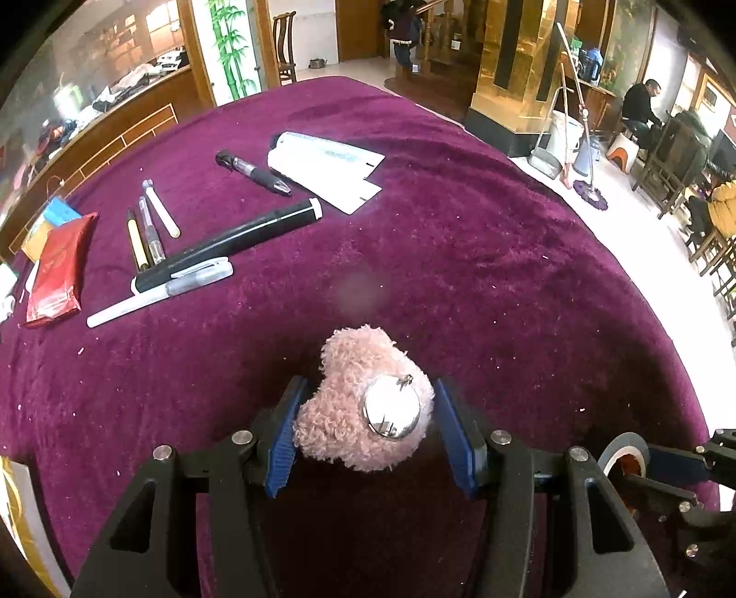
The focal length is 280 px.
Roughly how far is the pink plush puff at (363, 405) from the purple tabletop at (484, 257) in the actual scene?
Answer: ~12.1 cm
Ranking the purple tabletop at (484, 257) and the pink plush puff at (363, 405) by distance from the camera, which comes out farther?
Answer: the purple tabletop
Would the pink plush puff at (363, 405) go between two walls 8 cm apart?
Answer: yes
